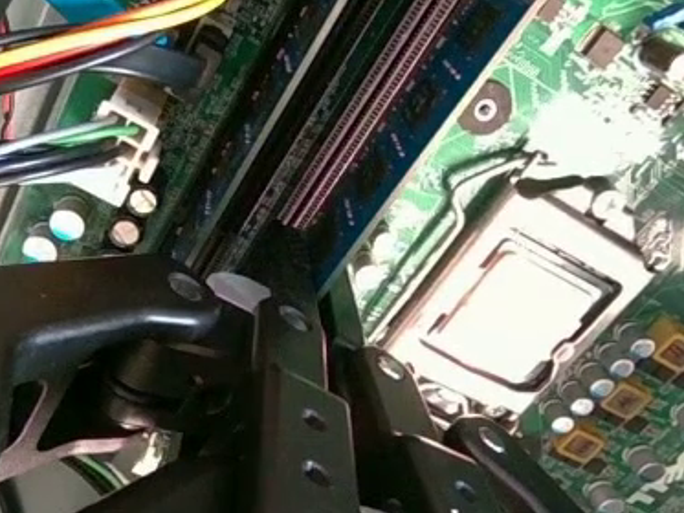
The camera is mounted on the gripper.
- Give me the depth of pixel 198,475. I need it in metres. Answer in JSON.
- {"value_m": 0.085}
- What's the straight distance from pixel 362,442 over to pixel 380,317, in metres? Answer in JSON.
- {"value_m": 0.073}
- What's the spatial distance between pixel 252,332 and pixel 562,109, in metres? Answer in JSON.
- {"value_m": 0.090}
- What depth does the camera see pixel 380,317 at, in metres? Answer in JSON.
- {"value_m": 0.186}
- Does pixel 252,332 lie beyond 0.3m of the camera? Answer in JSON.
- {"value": false}
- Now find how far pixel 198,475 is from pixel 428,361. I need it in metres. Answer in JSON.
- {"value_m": 0.113}
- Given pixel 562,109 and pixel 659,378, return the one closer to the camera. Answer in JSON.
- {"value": "pixel 562,109"}
